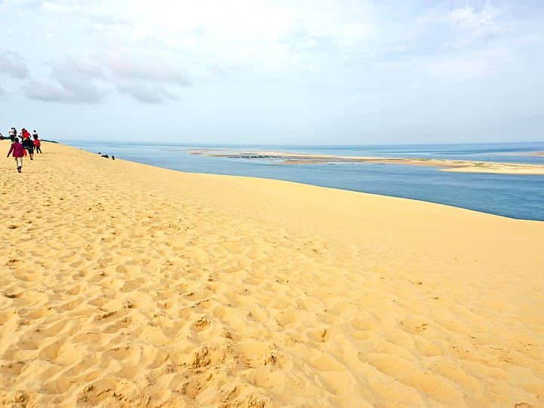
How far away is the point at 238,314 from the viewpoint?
3.89 meters

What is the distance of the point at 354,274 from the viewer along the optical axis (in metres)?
5.76

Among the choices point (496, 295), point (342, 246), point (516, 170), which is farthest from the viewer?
point (516, 170)

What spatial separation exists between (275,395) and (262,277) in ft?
8.40

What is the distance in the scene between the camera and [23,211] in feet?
25.2

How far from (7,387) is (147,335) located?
109cm

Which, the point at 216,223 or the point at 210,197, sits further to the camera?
the point at 210,197

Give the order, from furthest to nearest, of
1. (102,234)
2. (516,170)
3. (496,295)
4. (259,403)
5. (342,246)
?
1. (516,170)
2. (342,246)
3. (102,234)
4. (496,295)
5. (259,403)

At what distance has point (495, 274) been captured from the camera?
6.55 meters

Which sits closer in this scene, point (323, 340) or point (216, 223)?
point (323, 340)

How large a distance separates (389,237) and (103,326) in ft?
26.4

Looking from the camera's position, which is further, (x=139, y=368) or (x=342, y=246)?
(x=342, y=246)

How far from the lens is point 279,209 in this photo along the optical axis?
13504 millimetres

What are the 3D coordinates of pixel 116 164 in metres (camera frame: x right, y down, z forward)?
(-11.94, -3.06, 26.24)

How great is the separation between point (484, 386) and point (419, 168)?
160ft

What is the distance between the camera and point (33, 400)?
2.41m

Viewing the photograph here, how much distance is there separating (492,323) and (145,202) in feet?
28.6

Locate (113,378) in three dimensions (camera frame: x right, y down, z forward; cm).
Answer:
(-125, 138, 269)

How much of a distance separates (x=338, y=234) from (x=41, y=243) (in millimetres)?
6722

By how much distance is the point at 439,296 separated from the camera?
5001 mm

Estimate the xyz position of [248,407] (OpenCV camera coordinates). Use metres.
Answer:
(-0.17, 1.50, 2.49)

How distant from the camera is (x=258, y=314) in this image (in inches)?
156

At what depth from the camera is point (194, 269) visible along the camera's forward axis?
17.0 ft
